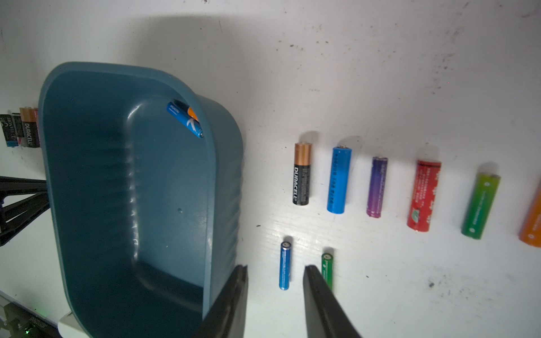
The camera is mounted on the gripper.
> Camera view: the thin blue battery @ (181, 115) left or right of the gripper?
left
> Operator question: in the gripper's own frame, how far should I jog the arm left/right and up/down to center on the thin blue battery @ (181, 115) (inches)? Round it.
3 in to the left / 2 in up
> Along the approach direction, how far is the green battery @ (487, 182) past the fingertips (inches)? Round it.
approx. 2 in
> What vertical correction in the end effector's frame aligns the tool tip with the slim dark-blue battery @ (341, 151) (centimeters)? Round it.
4 cm up
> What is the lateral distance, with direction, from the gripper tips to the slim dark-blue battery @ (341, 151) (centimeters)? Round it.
5 cm to the right
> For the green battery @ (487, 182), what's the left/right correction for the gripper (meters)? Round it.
0.14 m to the right
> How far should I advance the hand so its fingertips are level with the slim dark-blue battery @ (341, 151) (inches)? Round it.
approx. 3 in
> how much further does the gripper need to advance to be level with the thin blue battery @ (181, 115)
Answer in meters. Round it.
approx. 0.11 m
